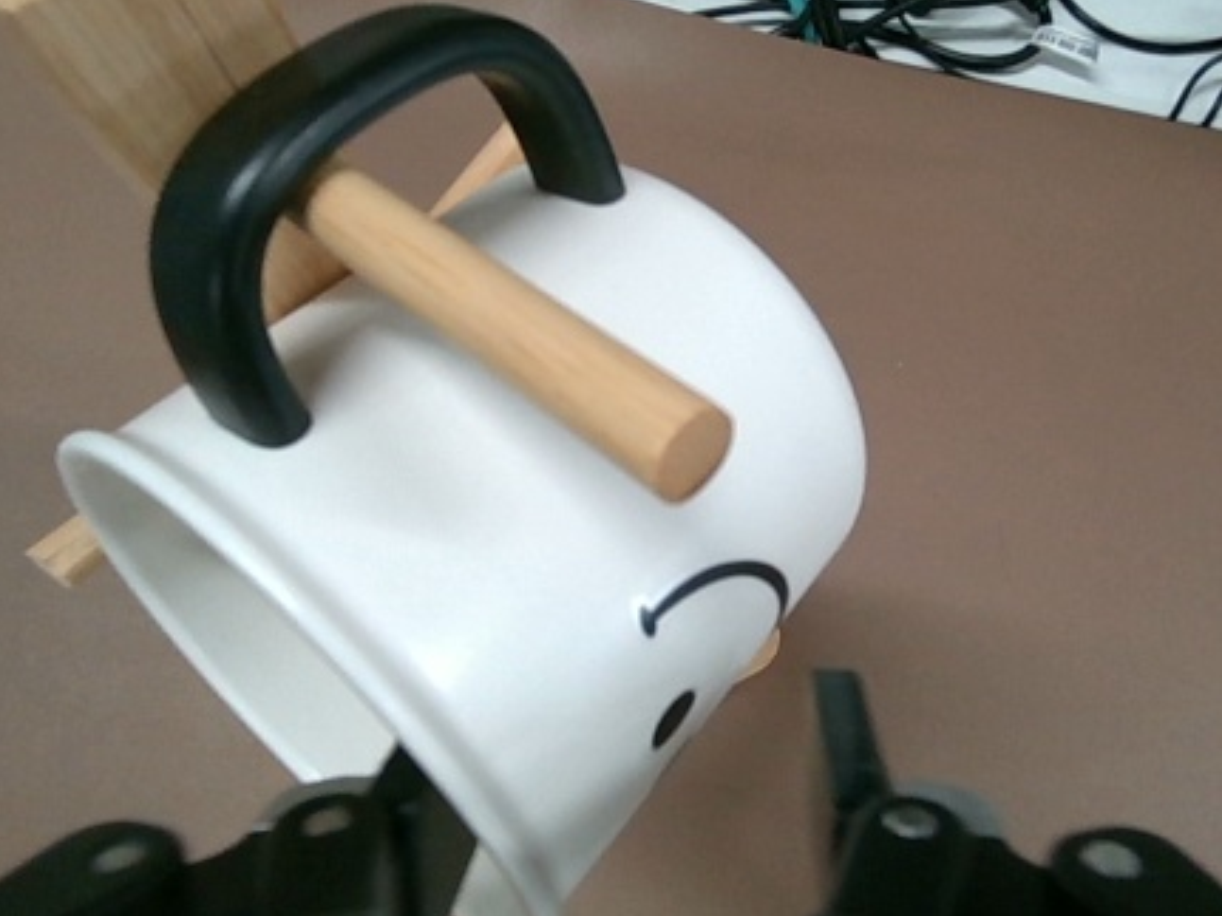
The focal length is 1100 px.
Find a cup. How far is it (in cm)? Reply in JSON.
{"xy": [432, 577], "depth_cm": 12.3}
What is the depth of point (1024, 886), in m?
0.12
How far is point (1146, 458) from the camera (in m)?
0.45
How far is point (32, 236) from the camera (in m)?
0.47
